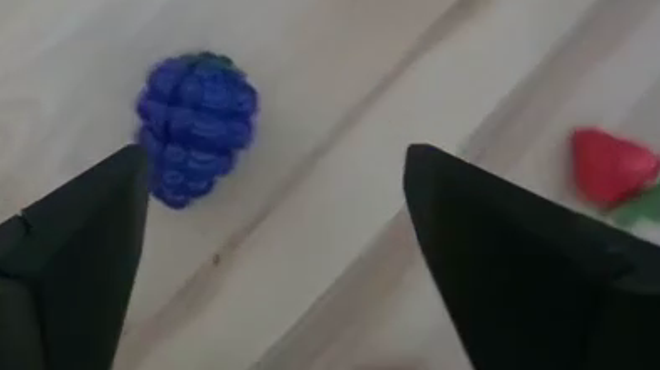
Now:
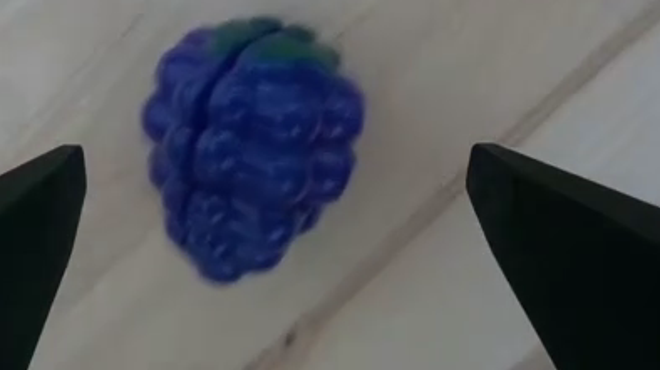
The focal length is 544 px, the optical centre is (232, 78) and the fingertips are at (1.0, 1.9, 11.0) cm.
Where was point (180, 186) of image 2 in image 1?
[159, 143]
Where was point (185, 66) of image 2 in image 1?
[163, 74]
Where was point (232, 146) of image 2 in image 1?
[189, 116]
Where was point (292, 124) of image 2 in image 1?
[221, 104]
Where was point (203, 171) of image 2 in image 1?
[173, 133]
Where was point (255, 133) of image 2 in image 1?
[202, 110]
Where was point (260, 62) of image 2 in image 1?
[204, 72]
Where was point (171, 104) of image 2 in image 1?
[155, 97]
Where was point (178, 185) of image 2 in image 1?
[158, 142]
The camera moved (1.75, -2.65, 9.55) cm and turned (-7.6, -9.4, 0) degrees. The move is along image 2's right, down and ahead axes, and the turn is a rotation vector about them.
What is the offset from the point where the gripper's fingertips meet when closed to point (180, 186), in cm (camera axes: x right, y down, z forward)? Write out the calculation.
Match in image 1: (159, 143)
Lens distortion: small
Without the rotation = (159, 143) rotated by (7.6, 9.4, 0) degrees = (249, 70)
Parallax in y = 70 - 186 = -116 px
Pixels from centre = 70 - 78 = -8 px
Depth = (focal length * move down - pixels from centre * move ahead) / parallax = (544 * (-2.65) - (-8) * 9.55) / (-116) = (-1441.6 - (-76.4)) / (-116) = -1365.2 / (-116) = 11.8 cm
Right of the camera = (x - centre x) * depth / focal length = (180 - 232) * 11.8 / 544 = -1.1 cm
Down from the camera = (y - centre y) * depth / focal length = (186 - 78) * 11.8 / 544 = 2.3 cm
From the fingertips = (right, down, depth) - fingertips = (-1.1, 2.3, 11.8) - (1.0, 1.9, 11.0) = (-2.1, 0.4, 0.8) cm
Between the fingers? maybe
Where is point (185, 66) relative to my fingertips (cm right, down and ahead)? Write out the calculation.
Match in image 1: (163, 74)
Lens distortion: small
Without the rotation = (163, 74) rotated by (7.6, 9.4, 0) degrees = (253, 1)
Parallax in x = 253 - 185 = 68 px
Pixels from centre = 253 - 232 = 21 px
Depth = (focal length * move right - pixels from centre * move ahead) / parallax = (544 * 1.75 - 21 * 9.55) / 68 = (952 - 200.55) / 68 = 751.45 / 68 = 11.1 cm
Right of the camera = (x - centre x) * depth / focal length = (185 - 232) * 11.1 / 544 = -1.0 cm
Down from the camera = (y - centre y) * depth / focal length = (66 - 78) * 11.1 / 544 = -0.2 cm
From the fingertips = (right, down, depth) - fingertips = (-1.0, -0.2, 11.1) - (1.0, 1.9, 11.0) = (-2.0, -2.1, 0.1) cm
Between the fingers? no
